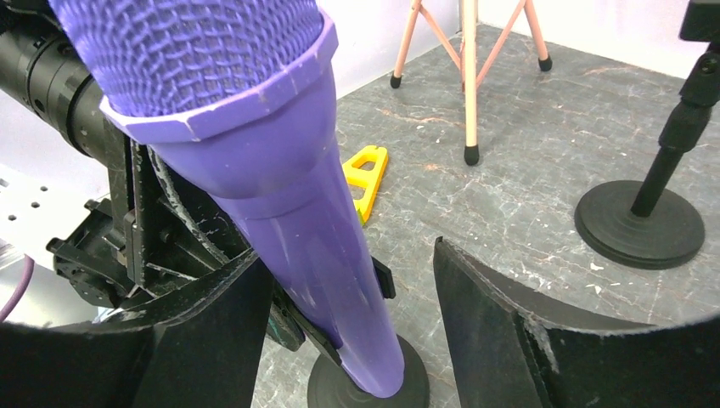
**If the picture were mirrored vertically, on which side of the yellow block located at (363, 178) would the mic located at (210, 70) show up, right or left?**
left

**Seen from the camera, does reaching the yellow block located at (363, 178) from its left put the hand between the mic located at (210, 70) and the yellow block located at (363, 178)?**
yes

